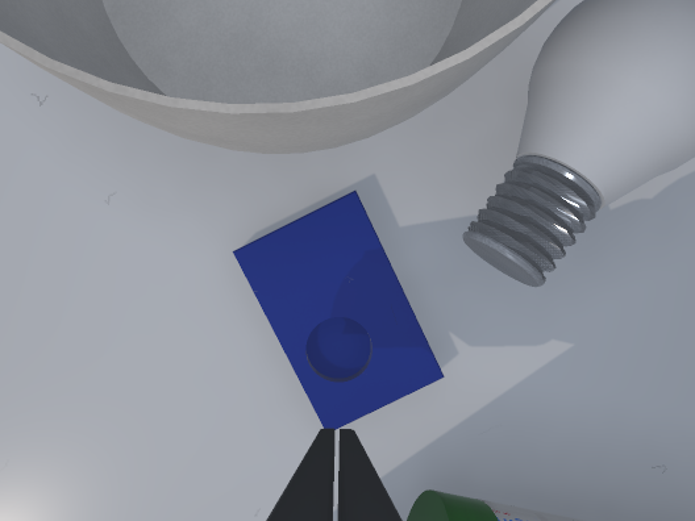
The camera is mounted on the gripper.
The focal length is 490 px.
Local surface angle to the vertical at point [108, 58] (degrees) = 16
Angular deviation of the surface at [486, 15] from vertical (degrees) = 14
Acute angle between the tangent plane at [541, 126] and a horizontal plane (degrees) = 68
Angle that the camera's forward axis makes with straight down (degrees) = 4
